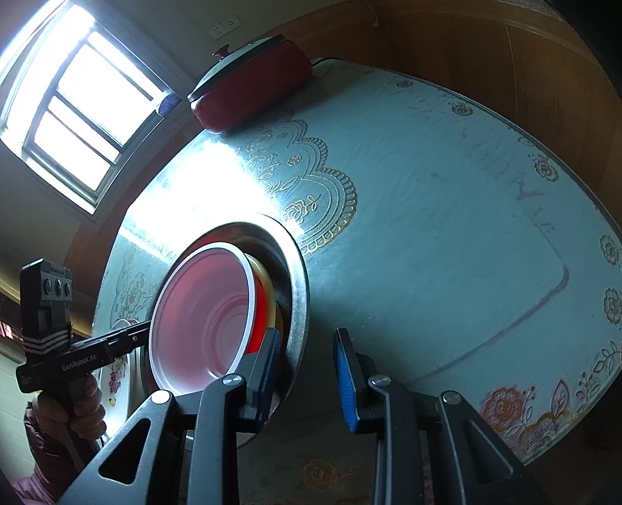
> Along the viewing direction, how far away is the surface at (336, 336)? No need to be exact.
11 centimetres.
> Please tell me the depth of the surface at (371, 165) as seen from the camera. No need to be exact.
Close to 21 centimetres.
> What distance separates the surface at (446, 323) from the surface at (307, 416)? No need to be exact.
Looks like 11 centimetres.
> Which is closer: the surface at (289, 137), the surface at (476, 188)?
The surface at (476, 188) is nearer the lens.
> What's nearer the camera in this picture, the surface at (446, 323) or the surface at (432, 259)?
Closer: the surface at (446, 323)
